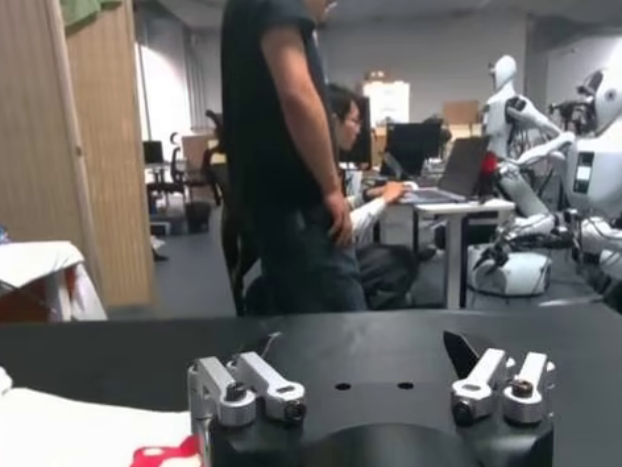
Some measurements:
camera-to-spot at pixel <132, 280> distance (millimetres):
2693
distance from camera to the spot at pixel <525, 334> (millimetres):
545
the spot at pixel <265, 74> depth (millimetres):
1073
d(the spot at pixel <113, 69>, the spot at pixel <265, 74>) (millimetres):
1773
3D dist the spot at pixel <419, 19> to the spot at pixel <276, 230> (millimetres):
5248
